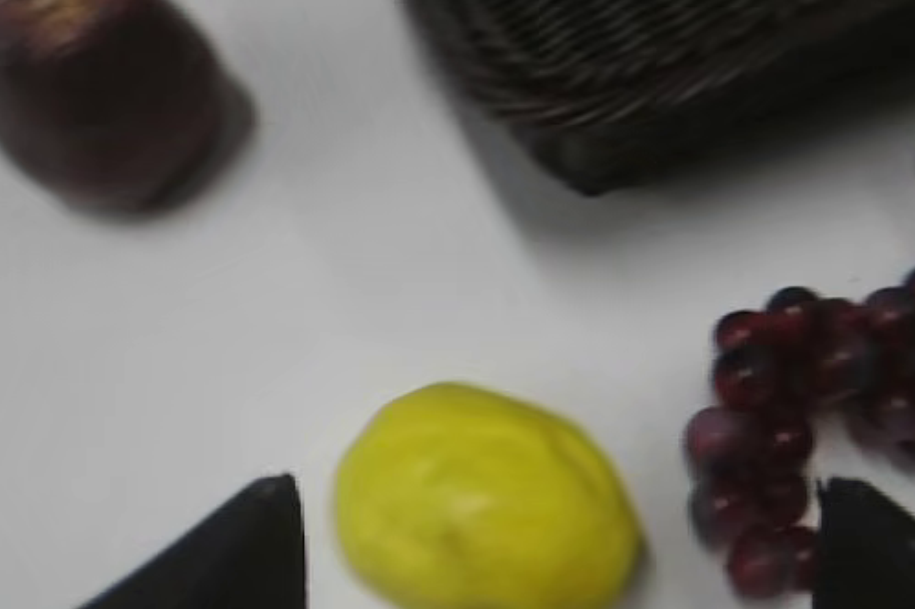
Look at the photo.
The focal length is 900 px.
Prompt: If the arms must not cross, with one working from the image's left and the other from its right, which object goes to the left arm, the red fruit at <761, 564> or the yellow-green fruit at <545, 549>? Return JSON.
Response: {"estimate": "the yellow-green fruit"}

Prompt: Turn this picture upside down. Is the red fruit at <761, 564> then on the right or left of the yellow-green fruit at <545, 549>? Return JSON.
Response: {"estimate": "left"}

